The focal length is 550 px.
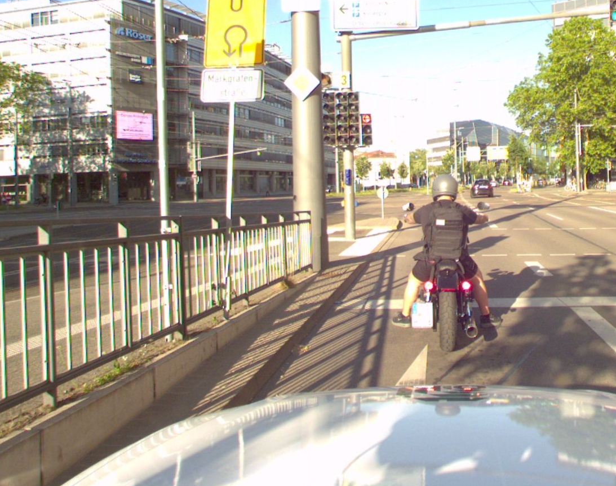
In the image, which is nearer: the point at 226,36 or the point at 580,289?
the point at 226,36

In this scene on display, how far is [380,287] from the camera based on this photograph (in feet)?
26.0

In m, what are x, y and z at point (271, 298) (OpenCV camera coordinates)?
(-0.32, 0.57, 6.30)

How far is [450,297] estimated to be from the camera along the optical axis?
187 inches

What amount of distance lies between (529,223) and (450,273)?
14.2 metres

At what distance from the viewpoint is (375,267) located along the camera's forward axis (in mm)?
9631

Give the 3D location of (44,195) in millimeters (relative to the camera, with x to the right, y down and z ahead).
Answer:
(-28770, -5797, 70754)

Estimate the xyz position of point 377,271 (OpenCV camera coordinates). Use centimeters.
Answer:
(124, 47, 941)

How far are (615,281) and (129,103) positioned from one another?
71700 mm

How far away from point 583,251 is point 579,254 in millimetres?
593

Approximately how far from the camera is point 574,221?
17828mm

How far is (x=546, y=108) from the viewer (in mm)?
55735

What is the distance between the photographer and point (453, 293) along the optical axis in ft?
15.4

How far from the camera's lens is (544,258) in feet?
32.1

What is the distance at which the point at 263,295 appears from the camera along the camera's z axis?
634 centimetres

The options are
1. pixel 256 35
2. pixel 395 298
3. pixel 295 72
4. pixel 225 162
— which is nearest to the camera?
pixel 256 35

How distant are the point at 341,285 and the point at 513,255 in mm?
4470

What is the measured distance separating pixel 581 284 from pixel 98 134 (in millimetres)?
71359

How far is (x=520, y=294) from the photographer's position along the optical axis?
22.8 feet

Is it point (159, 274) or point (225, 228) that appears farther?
point (225, 228)

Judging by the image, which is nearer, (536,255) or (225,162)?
(536,255)

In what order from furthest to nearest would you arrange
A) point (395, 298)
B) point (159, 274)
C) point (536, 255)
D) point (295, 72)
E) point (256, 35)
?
point (395, 298) → point (536, 255) → point (295, 72) → point (256, 35) → point (159, 274)

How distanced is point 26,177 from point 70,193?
16.3 m
